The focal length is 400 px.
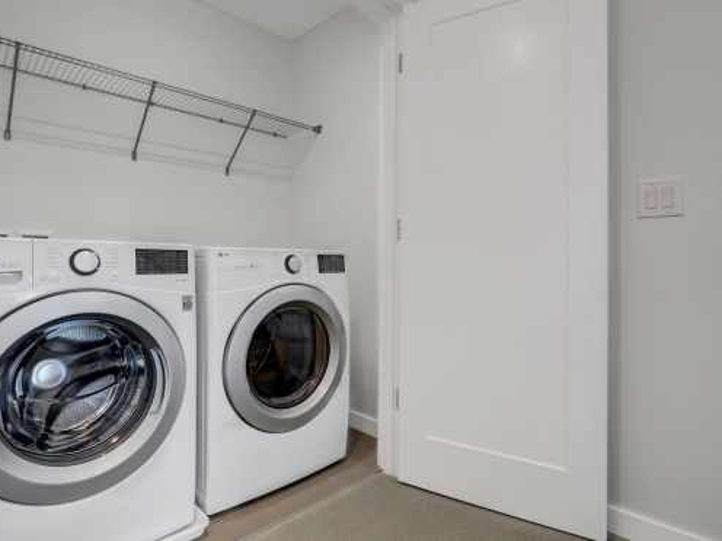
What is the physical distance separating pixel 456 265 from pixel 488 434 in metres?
0.62

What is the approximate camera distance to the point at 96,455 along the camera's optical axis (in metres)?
1.15

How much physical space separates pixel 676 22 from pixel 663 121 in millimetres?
291

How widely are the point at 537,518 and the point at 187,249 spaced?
1.49 metres

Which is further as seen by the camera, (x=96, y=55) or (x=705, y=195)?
(x=96, y=55)

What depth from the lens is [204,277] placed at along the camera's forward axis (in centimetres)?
139

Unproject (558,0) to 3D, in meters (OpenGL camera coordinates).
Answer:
(0.66, 0.90, -1.34)

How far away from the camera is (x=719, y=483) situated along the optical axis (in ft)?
3.80

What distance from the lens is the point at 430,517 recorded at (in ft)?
4.64

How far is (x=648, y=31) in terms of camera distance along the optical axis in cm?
127

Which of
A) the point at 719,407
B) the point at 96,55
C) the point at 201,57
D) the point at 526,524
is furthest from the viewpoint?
the point at 201,57

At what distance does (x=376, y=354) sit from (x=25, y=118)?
6.41 ft

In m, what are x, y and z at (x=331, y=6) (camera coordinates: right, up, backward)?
(-0.17, 1.54, -2.33)

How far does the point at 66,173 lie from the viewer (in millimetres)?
1829

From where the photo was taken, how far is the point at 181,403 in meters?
1.28

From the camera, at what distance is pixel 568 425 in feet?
4.32

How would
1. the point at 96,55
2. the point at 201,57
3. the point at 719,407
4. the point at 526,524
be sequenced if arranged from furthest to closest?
the point at 201,57 → the point at 96,55 → the point at 526,524 → the point at 719,407

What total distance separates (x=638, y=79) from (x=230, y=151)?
6.54ft

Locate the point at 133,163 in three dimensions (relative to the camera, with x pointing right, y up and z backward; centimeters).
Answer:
(-116, 54, -202)

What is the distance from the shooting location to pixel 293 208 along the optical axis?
2.67m

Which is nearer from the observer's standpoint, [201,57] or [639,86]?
[639,86]

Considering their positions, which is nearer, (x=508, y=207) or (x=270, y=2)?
(x=508, y=207)

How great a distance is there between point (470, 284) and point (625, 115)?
73 cm
